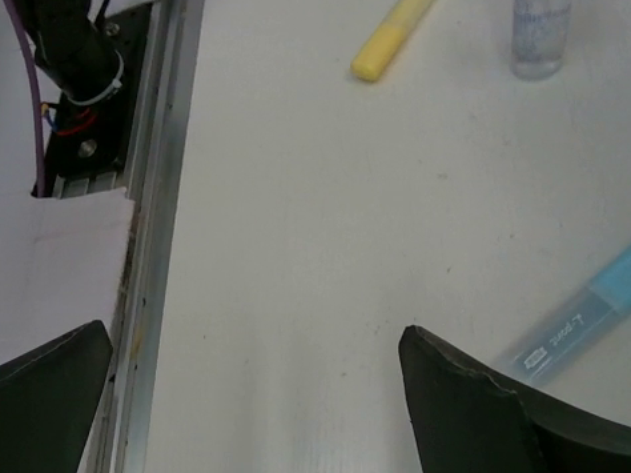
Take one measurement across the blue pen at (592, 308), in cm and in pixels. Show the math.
Real size ≈ 2.3 cm
Edge pixels: (578, 292), (609, 328)
Size in pixels = √((609 − 578)² + (328 − 292)²) = 48 px
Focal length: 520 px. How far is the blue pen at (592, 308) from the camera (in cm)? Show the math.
Distance = focal length × real size / size in pixels = 520 × 2.3 / 48 = 24.9 cm
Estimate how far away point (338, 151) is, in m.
0.380
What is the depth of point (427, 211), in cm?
33.6
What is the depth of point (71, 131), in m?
0.479
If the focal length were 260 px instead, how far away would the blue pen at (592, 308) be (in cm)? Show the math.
Distance = focal length × real size / size in pixels = 260 × 2.3 / 48 = 12.5 cm
